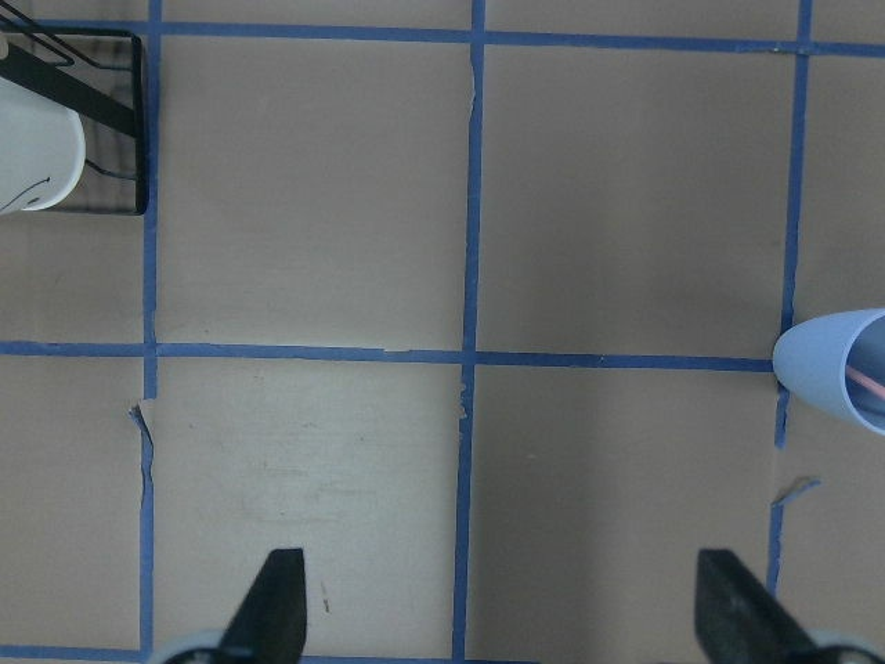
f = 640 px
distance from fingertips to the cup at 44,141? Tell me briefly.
The cup at 44,141 lies roughly 14.2 inches from the fingertips.
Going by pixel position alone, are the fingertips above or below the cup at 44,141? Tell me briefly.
In the picture, the fingertips are below the cup at 44,141.
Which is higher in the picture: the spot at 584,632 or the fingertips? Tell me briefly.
The fingertips are higher in the picture.
